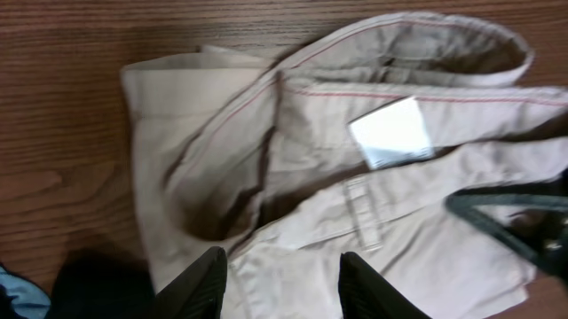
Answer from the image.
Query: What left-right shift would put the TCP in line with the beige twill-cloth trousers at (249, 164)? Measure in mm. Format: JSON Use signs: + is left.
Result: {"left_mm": 27}
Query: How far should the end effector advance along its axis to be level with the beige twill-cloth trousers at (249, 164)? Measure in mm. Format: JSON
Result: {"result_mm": 129}
